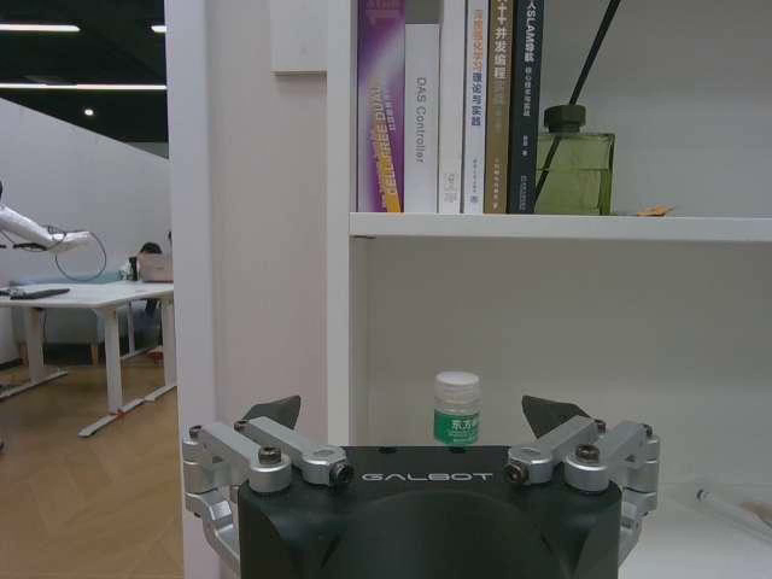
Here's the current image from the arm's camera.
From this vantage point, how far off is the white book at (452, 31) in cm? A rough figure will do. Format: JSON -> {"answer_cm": 41}
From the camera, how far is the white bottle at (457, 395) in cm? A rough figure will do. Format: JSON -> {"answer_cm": 41}
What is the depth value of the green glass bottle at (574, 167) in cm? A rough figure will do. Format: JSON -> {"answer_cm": 48}
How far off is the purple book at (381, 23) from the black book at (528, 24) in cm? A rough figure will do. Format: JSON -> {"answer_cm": 13}
